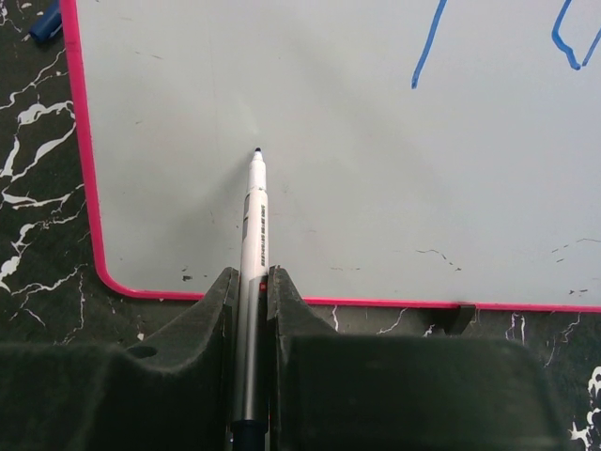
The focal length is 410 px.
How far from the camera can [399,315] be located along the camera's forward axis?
32.3 cm

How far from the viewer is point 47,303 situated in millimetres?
255

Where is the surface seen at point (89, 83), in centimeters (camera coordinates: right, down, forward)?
(-8.9, -6.0, 16.7)

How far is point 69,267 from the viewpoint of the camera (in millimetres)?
264

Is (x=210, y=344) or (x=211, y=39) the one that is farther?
(x=211, y=39)

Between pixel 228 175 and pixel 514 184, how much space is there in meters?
0.162

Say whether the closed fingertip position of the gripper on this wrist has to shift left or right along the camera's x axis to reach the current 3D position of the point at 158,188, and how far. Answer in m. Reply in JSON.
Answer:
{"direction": "left", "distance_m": 0.057}

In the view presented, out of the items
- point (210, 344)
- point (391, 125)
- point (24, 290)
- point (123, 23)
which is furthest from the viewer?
point (24, 290)

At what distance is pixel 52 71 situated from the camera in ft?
0.955

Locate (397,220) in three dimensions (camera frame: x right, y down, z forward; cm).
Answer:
(5.7, -0.3, 24.5)

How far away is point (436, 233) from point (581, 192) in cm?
8.8

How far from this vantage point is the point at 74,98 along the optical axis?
0.554 feet

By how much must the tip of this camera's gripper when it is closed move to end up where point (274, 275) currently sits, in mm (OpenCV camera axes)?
(8, -2, -12)

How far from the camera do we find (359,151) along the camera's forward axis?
0.210 meters

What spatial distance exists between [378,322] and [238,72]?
0.715ft

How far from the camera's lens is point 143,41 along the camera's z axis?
0.160 meters

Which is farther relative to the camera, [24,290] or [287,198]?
[24,290]

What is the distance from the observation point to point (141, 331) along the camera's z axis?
267 millimetres

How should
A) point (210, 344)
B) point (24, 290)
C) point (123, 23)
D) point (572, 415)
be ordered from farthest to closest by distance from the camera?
point (572, 415), point (24, 290), point (123, 23), point (210, 344)

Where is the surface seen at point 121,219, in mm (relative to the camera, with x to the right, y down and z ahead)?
(-97, -3, 214)

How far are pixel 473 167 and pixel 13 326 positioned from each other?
0.294m

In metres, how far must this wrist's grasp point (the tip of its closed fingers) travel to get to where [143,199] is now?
0.095

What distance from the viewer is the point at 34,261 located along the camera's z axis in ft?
0.847

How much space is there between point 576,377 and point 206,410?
0.389 m

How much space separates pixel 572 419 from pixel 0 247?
45.4cm

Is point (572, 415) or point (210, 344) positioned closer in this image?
point (210, 344)

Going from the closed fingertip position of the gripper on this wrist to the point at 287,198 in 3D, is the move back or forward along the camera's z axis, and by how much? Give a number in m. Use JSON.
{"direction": "forward", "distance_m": 0.075}
